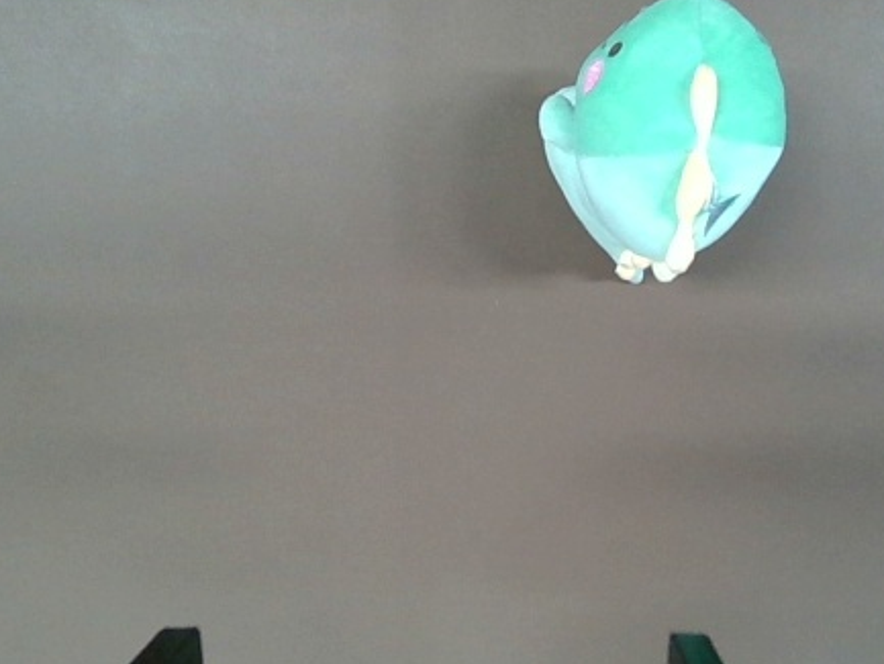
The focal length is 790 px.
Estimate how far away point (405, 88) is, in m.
0.53
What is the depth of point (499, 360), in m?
0.57
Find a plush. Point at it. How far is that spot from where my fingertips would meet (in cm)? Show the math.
Where the fingertips would meet: at (443, 652), depth ≈ 16.4 cm
Plush: at (664, 141), depth ≈ 35.9 cm
Ahead = object depth - fingertip depth = 35.9 - 16.4 = 19.5 cm
Right of the fingertips ≈ 8.8 cm
Down from the fingertips ≈ -16.1 cm
Distance = √(ahead² + right² + down²) = √(19.5² + 8.8² + (-16.1)²) = 26.8 cm
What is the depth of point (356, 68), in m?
0.52
